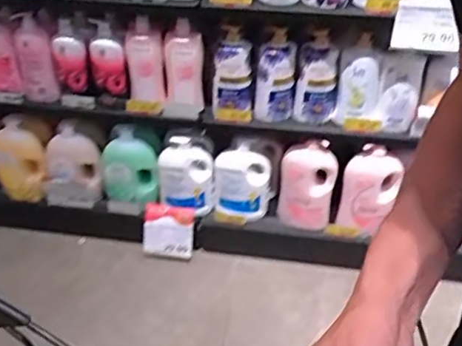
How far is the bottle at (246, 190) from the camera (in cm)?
163.0
